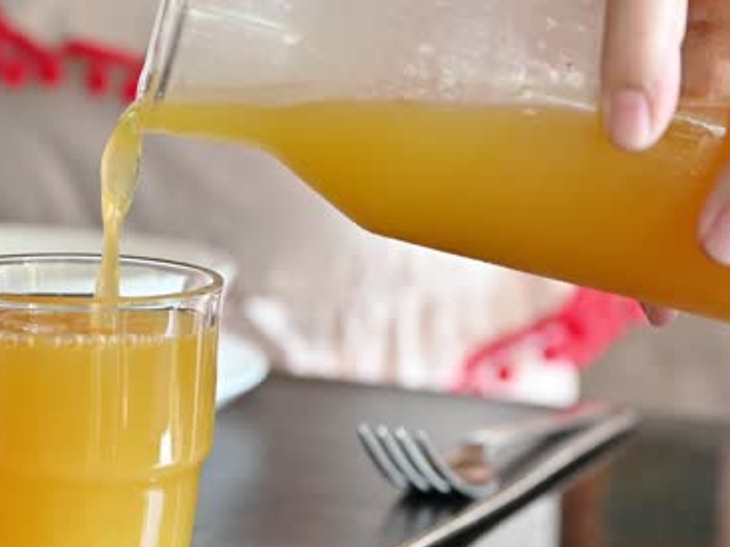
Would you mind estimating how wide the metal fork is?
2.1 centimeters.

The metal fork or the glass of orange juice @ (70, 462): which one is nearer the camera?
The glass of orange juice.

Now find how far the glass of orange juice @ (70, 462) is from the metal fork @ (470, 454).
26.0 centimeters.

